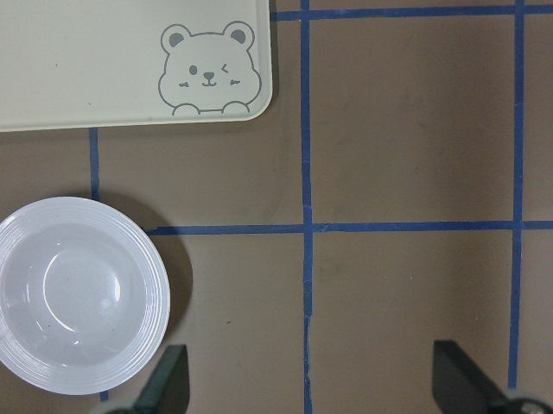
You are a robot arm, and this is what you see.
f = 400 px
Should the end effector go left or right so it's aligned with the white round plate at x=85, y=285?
left

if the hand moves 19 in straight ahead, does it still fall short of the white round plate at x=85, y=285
no

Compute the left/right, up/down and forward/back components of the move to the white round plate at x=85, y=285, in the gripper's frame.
9.4 in to the left, then 2.7 in down, then 11.9 in forward

